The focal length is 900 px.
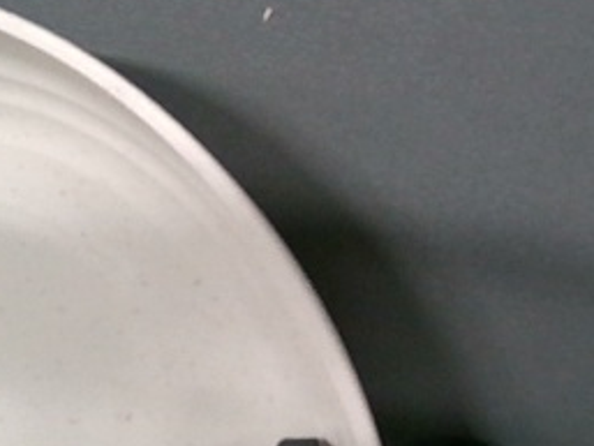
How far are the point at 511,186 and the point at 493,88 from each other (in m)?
0.02

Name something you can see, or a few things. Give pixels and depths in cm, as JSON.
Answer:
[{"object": "plate", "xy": [24, 259], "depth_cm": 17.7}]

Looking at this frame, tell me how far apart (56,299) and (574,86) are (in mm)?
103

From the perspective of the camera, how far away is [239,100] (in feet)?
0.55

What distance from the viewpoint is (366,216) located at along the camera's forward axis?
0.527 ft

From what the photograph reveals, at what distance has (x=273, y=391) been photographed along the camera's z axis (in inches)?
6.35

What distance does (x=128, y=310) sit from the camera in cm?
17.1

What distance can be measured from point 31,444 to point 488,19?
120mm

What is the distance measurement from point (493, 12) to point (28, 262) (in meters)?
0.10

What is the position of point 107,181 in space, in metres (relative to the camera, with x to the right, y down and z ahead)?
(-0.033, -0.008, 0.165)

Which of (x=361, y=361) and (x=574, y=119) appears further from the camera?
(x=361, y=361)

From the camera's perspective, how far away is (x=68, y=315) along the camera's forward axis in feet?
0.58

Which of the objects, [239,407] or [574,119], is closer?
[574,119]

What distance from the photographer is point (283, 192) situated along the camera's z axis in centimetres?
16.6

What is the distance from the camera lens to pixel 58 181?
170 millimetres

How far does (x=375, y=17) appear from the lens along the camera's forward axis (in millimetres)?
155

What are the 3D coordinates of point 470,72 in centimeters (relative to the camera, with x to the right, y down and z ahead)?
(3.0, -2.6, 15.0)
